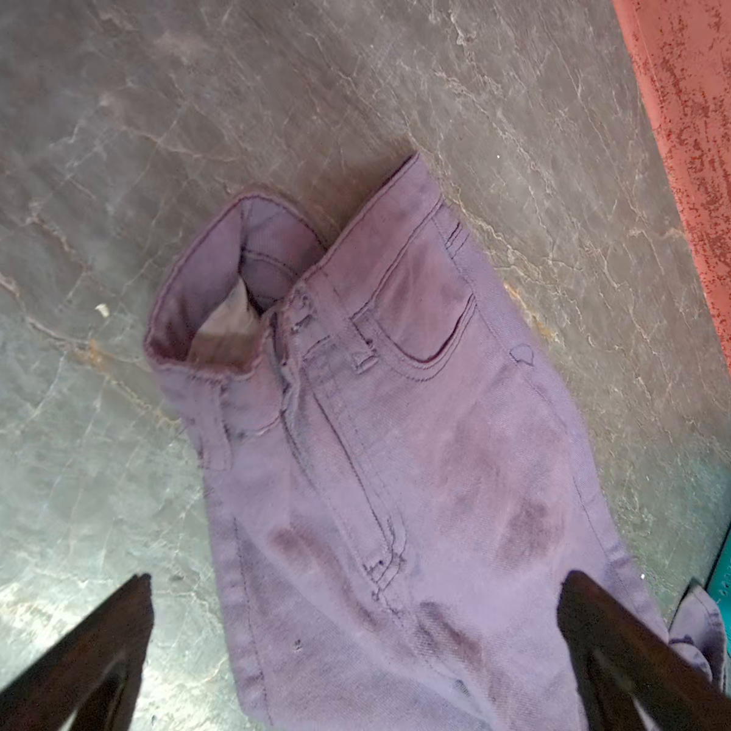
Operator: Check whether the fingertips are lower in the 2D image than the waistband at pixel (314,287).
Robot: yes
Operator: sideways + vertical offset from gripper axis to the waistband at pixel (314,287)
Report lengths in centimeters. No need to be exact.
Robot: left: 2 centimeters, up: 3 centimeters
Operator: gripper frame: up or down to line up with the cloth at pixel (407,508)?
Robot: down
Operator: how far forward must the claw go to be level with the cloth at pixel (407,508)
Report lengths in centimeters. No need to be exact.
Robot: ~11 centimeters
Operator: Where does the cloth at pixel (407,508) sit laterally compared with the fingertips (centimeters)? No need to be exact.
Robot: right: 3 centimeters
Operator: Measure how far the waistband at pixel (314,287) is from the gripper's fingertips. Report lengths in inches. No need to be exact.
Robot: ~5 inches
